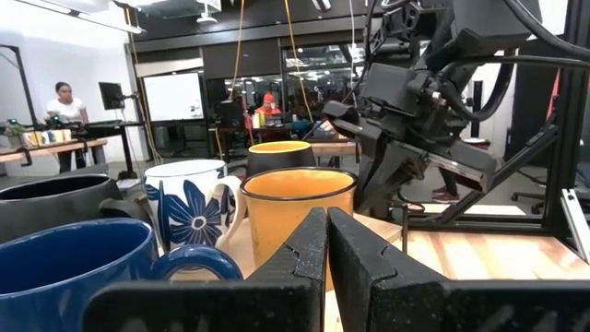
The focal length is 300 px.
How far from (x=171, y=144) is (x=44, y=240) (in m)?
5.209

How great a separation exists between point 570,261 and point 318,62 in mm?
4706

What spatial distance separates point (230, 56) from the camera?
4.813m

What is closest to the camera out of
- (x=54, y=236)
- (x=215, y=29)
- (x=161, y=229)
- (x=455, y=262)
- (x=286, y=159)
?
(x=54, y=236)

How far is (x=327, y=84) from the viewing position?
16.048 ft

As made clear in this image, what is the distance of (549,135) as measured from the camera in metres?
0.615

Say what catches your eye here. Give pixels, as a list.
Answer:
- mugs (297, 217)

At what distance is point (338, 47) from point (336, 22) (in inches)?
15.46

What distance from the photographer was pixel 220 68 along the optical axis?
4837 mm

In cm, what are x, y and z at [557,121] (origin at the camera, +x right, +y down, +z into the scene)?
(53.4, -9.8, 60.7)

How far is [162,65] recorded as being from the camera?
4867mm

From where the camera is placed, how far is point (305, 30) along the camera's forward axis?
4.805 m

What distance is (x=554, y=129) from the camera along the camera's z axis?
0.610 metres

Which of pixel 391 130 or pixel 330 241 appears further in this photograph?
pixel 391 130

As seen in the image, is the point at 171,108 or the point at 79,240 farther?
the point at 171,108

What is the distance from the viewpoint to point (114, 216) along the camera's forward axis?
0.226 metres

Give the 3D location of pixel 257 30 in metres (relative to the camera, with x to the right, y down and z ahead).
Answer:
(-0.643, -2.210, 4.756)

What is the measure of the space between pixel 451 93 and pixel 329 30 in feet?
16.434
